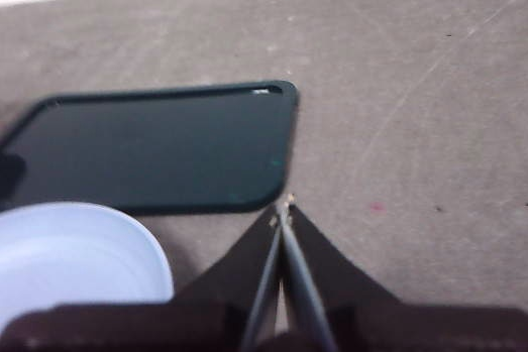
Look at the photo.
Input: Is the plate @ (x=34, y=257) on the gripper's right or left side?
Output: Going by the photo, left.
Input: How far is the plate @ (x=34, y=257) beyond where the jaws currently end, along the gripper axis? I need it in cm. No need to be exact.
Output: 12 centimeters.
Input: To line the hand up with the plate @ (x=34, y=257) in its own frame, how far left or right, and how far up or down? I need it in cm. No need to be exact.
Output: It's 15 centimeters to the left and 10 centimeters down.
